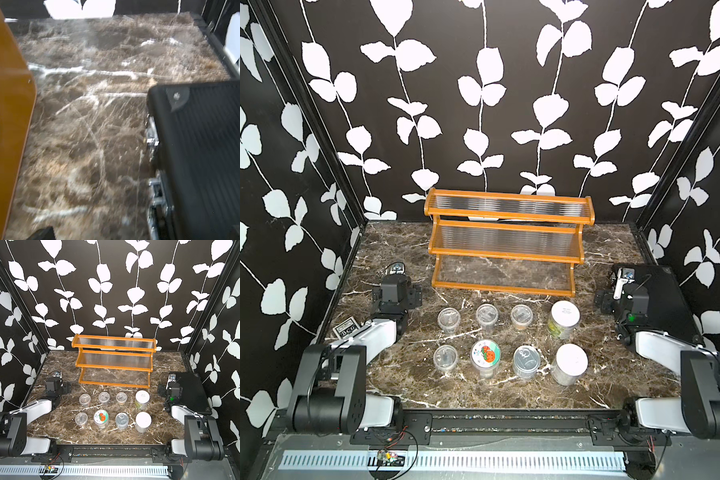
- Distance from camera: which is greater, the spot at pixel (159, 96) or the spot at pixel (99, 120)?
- The farther one is the spot at pixel (99, 120).
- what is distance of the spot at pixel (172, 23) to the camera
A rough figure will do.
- I'd say 0.37 m.
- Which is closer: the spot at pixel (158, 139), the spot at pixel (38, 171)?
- Going with the spot at pixel (158, 139).
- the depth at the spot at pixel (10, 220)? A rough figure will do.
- It's 0.17 m away.
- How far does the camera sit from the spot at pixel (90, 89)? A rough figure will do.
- 0.26 m.
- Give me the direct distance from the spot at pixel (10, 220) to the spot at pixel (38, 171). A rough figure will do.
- That's roughly 0.05 m.
